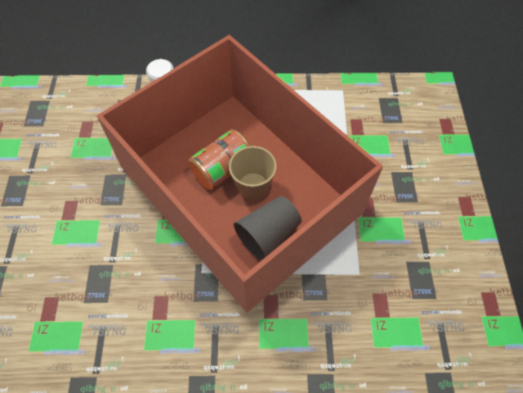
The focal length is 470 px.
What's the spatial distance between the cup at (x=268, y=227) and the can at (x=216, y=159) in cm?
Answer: About 17.6 cm, straight-line.
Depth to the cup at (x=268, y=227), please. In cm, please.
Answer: Roughly 81.9 cm from the viewpoint.
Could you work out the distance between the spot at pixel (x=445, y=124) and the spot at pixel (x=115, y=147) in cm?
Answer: ~69.1 cm
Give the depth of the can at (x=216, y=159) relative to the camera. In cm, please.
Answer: The can at (x=216, y=159) sits about 89.9 cm away.
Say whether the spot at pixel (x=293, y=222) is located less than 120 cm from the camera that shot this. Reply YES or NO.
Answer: YES
